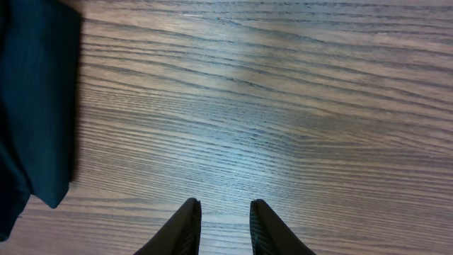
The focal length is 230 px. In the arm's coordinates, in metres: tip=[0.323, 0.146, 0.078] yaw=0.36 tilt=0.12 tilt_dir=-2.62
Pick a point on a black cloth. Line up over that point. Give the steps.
Black cloth: pixel (32, 99)
Spot straight below the gripper: (239, 123)
Gap right in the image ~ -0.149 m
Gap up in the image ~ 0.018 m
Image right, in the arm's axes = (cos(yaw), sin(yaw)) = (cos(0.36), sin(0.36)) = (0.936, 0.352)
Image up, in the arm's axes = (-sin(yaw), cos(yaw)) = (-0.352, 0.936)
Move = gap right * image right + gap up * image up = -0.149 * (0.936, 0.352) + 0.018 * (-0.352, 0.936) = (-0.146, -0.036) m
New position = tip + move = (0.323, 0.146) + (-0.146, -0.036) = (0.177, 0.110) m
Length of the move = sqrt((-0.146)**2 + (-0.036)**2) = 0.150 m
Already lined up (within 0.02 m)? 0.150 >= 0.02, so no
